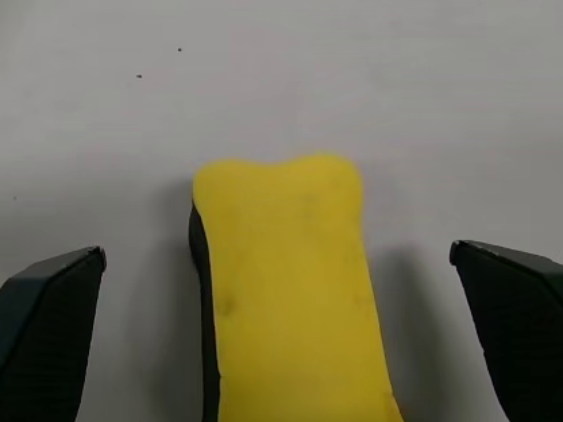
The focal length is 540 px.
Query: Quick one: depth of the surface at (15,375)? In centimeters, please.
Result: 6.1 centimeters
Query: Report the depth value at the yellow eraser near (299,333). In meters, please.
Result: 0.100 meters
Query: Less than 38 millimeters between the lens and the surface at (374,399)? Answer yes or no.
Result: no
